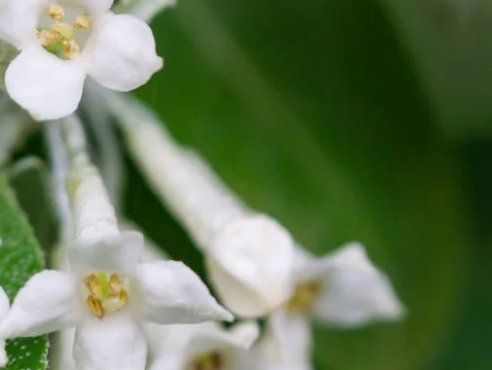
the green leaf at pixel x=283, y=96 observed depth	13 centimetres
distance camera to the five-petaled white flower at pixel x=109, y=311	9 centimetres
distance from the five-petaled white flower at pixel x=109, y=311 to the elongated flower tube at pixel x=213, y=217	1 centimetre
